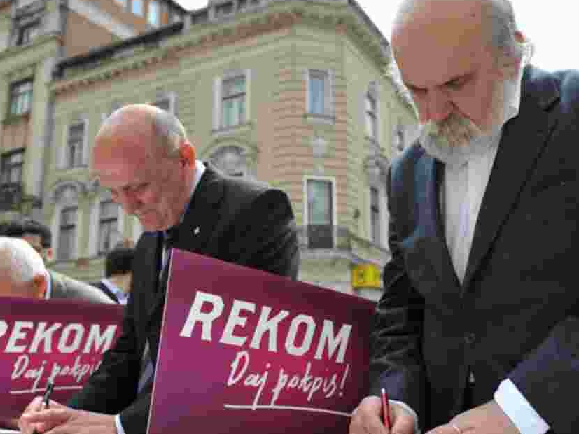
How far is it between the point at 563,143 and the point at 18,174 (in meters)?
19.6

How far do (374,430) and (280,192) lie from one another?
905mm

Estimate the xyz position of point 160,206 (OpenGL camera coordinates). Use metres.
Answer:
(-0.39, 0.03, -1.99)

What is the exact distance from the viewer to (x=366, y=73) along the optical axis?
16.2 meters

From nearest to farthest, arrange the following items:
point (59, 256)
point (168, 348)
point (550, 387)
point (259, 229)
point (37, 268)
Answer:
point (550, 387) → point (168, 348) → point (259, 229) → point (37, 268) → point (59, 256)

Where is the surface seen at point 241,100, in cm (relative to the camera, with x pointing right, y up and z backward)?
(-112, 274, -1555)

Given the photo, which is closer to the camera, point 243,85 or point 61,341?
point 61,341

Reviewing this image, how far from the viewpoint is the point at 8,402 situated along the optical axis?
2.13 m

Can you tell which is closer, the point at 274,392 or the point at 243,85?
the point at 274,392

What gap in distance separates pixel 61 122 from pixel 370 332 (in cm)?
1825

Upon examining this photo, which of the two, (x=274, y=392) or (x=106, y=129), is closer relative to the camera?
(x=274, y=392)

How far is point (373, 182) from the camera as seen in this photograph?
1559cm

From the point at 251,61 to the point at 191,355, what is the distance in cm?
1457

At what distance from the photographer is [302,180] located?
14.5 metres

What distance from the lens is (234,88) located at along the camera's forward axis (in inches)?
618

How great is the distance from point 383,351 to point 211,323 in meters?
0.40

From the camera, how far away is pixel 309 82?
1506 centimetres

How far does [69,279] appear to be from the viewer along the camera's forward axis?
3.41 metres

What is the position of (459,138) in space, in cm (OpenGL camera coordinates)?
(36, 17, -142)

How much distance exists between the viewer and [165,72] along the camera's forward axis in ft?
55.0

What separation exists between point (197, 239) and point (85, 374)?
0.75m

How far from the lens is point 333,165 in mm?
14658

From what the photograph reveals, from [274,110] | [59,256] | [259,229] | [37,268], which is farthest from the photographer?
[59,256]
